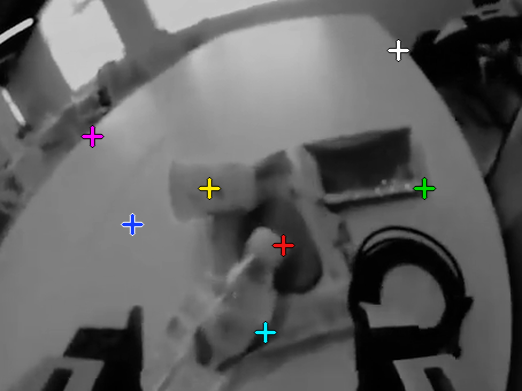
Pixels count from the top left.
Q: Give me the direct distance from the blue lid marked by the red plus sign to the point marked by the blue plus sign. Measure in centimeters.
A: 23.9
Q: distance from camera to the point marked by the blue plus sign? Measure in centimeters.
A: 32.3
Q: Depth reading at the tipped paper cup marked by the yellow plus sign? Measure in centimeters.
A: 23.0
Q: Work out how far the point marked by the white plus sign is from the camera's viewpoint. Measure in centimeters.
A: 57.7
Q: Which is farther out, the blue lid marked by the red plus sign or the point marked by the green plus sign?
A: point marked by the green plus sign
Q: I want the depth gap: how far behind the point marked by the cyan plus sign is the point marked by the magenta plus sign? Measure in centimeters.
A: 57.2
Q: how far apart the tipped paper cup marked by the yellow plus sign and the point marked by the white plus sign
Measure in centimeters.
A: 74.7
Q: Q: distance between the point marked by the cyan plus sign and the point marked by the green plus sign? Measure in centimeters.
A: 23.0
